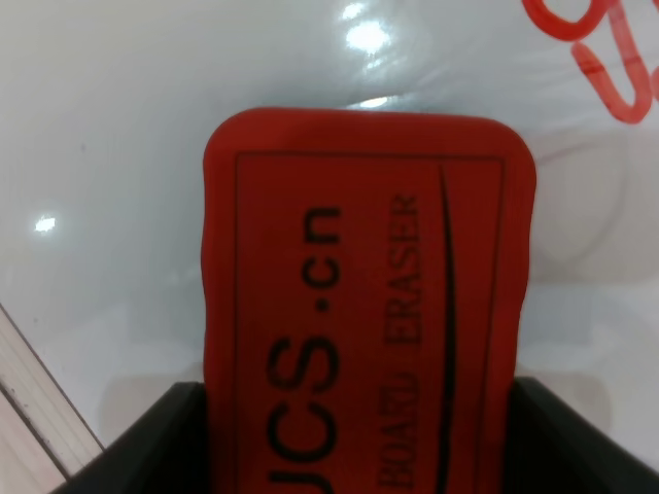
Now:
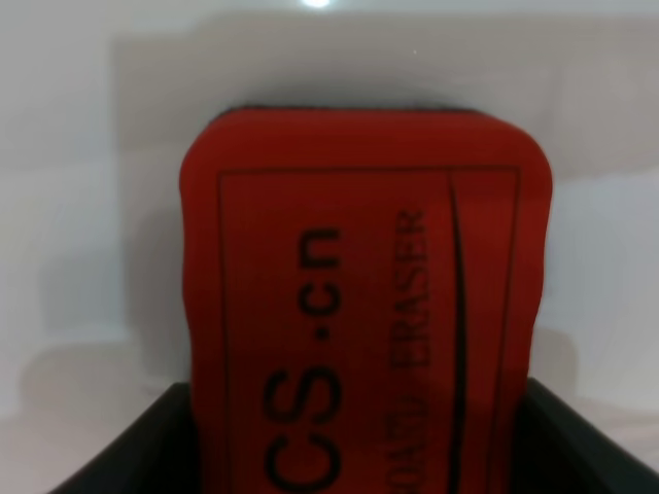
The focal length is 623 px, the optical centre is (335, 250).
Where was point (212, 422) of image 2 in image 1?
moved
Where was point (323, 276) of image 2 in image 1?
moved
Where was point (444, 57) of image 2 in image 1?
out of view
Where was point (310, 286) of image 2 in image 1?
moved
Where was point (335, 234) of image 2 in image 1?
moved
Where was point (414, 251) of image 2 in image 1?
moved
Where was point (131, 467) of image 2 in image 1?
on the gripper
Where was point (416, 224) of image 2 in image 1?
moved
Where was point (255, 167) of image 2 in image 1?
moved
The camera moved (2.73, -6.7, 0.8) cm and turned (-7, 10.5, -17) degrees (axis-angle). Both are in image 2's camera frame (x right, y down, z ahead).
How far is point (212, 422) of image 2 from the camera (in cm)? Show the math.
Same point in image 1: it moved, so can't triangulate
Depth by eye: about 10.6 cm
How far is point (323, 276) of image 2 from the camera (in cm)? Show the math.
Same point in image 1: it moved, so can't triangulate
Depth by eye: about 10.1 cm
